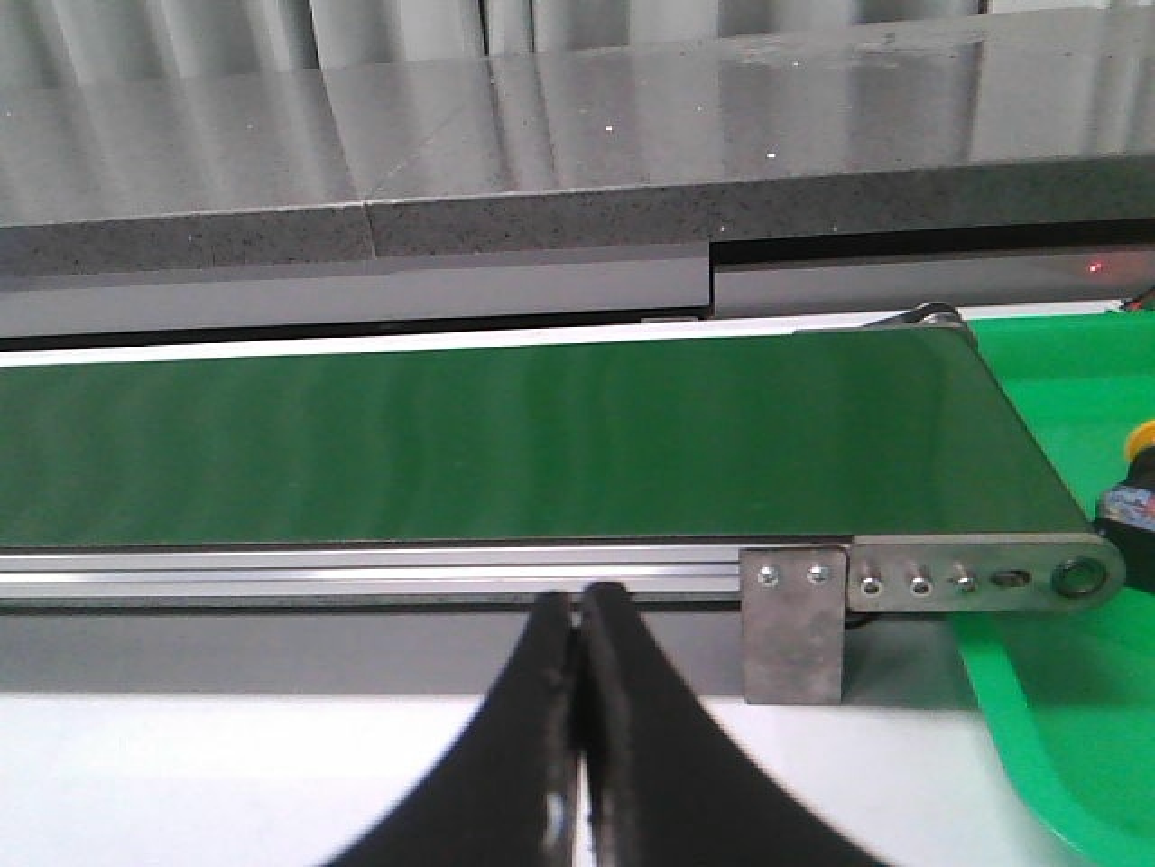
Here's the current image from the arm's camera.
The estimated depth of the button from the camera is 39.4 centimetres.
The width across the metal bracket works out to 3.3 centimetres.
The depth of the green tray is 30.5 centimetres.
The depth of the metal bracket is 30.2 centimetres.
